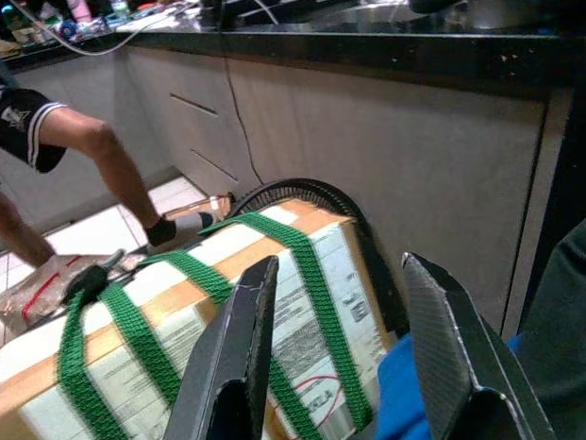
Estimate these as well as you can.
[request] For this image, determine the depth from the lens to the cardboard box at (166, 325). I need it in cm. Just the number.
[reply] 23.7
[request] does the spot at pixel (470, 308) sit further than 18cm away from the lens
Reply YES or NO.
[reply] NO
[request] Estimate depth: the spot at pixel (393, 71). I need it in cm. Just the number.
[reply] 49.8
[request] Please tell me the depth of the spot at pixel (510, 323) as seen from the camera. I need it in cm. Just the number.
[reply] 51.4
